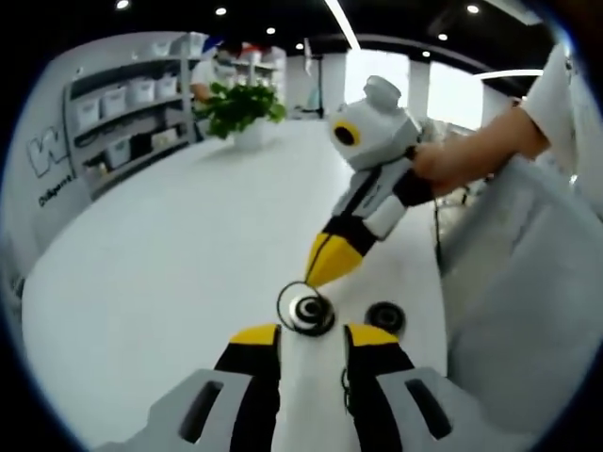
How far away from the viewer does the surface at (390, 103) sit? Round it.
approx. 14 cm
Tell me the distance between the wheel located at (310, 314) and the surface at (390, 103). Round it.
approx. 20 cm
For my depth test, please say which of the wheel located at (310, 314) and the surface at (294, 170) is the farther object.
the surface at (294, 170)
Can you tell how far the surface at (178, 352) is from the camera? Round it.
approx. 15 cm
Need depth of the surface at (453, 203) from the camera. Round it.
approx. 186 cm
Is the surface at (445, 285) more distant from the camera than 10 cm? (Y/N)
Y
